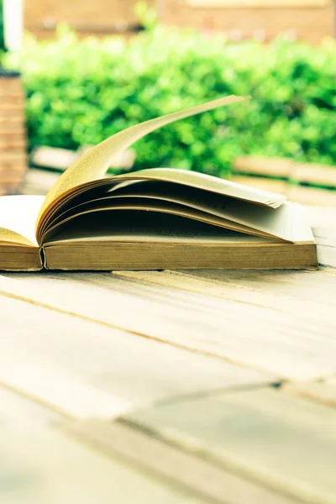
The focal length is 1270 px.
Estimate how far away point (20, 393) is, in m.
0.449
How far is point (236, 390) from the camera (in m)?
0.452
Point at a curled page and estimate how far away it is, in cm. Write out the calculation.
Pixel: (116, 147)
Edge pixels: (37, 219), (247, 97)
Size in the image = √((247 − 37)² + (219 − 97)²) = 243 px
Physical size ≈ 12.0 cm
Depth = focal length × physical size ÷ size in the image = 1270 × 12.0 ÷ 243 = 62.7 cm
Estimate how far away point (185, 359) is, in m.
0.481
